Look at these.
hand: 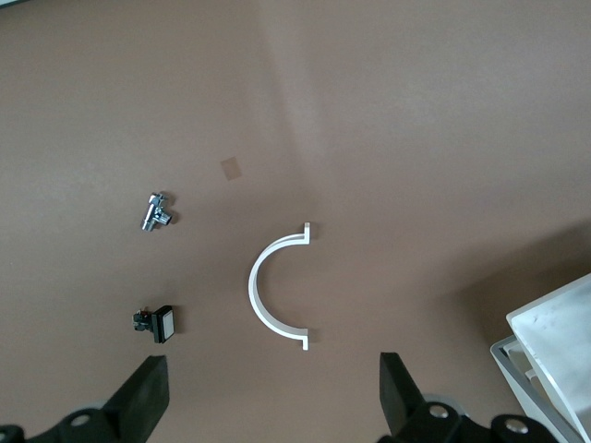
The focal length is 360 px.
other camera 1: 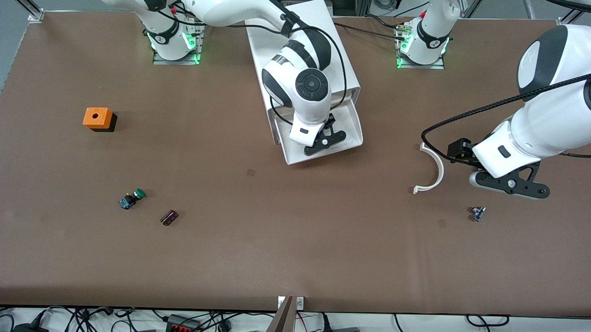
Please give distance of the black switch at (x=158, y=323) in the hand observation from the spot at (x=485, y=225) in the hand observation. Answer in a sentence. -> The distance from the black switch at (x=158, y=323) in the hand observation to the spot at (x=485, y=225) in the hand observation is 509 millimetres.
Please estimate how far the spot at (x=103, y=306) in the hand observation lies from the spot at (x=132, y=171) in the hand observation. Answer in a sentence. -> The direct distance between the spot at (x=103, y=306) in the hand observation and the spot at (x=132, y=171) in the hand observation works out to 227 millimetres.
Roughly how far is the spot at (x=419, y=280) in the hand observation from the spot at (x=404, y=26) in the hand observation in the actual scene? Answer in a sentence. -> Taking depth into account, the spot at (x=419, y=280) in the hand observation and the spot at (x=404, y=26) in the hand observation are 355 millimetres apart.
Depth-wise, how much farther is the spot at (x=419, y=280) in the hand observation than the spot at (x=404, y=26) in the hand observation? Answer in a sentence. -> The depth gap between the spot at (x=404, y=26) in the hand observation and the farther spot at (x=419, y=280) in the hand observation is 72 millimetres.
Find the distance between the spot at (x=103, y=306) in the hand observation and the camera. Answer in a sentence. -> The distance between the camera and the spot at (x=103, y=306) in the hand observation comes out to 578 millimetres.
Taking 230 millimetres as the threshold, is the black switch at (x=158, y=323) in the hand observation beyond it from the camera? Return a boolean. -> True
